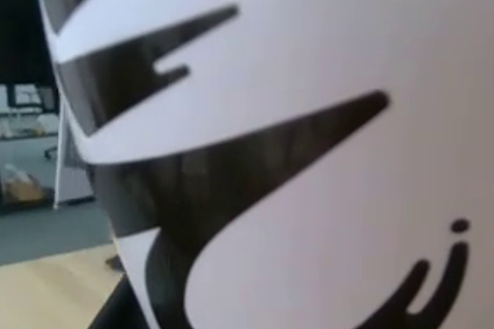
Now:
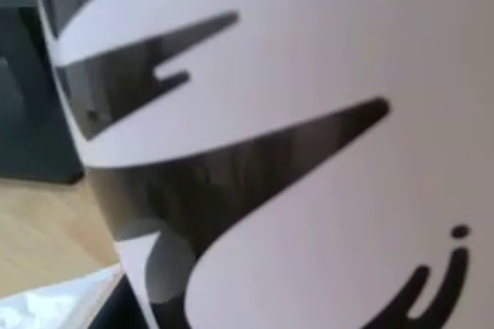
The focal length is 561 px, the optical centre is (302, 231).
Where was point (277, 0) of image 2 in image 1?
moved
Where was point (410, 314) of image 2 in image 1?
on the gripper
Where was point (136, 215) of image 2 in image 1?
on the gripper
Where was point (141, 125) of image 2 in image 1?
on the gripper
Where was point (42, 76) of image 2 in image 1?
hidden
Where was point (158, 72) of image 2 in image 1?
on the gripper
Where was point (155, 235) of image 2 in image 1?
on the gripper
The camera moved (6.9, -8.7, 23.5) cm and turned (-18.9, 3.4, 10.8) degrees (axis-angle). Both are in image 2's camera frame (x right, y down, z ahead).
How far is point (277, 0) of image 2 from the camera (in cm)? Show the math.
Match in image 1: it moved, so can't triangulate
Depth by eye ≈ 4.3 cm
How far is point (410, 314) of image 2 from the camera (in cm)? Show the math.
Match in image 1: it moves with the camera, so can't triangulate
Depth by eye ≈ 5.7 cm
